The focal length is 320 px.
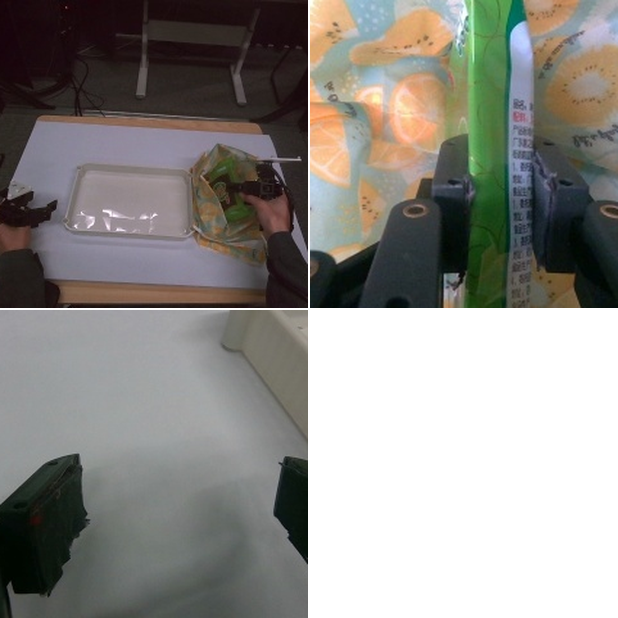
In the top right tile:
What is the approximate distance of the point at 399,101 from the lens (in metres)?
0.158

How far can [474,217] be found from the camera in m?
0.085

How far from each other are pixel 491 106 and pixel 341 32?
2.34 inches

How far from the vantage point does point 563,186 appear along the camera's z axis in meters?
0.076

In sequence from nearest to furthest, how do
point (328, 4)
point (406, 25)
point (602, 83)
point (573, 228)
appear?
point (573, 228) → point (328, 4) → point (406, 25) → point (602, 83)

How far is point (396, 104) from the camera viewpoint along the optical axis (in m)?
0.157

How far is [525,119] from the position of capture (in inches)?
3.47

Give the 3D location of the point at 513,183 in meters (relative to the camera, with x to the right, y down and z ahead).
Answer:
(0.014, 0.008, 0.087)

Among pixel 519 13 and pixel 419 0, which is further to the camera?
pixel 419 0

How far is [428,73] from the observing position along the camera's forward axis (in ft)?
0.539

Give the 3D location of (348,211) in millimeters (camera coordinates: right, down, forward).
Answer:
(-43, 21, 117)

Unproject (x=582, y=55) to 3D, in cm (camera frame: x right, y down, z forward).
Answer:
(6.2, -5.2, 16.4)

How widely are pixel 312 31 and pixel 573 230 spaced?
0.098 m

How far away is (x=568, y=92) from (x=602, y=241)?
0.373 ft

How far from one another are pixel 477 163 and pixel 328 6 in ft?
0.227

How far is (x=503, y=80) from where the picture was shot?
0.278 feet

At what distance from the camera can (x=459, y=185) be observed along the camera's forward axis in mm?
80

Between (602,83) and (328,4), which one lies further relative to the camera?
(602,83)

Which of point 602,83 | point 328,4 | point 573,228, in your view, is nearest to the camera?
point 573,228

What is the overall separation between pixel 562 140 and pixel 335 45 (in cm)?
10.8

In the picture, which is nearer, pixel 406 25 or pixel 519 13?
pixel 519 13

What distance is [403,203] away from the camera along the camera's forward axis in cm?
7.6
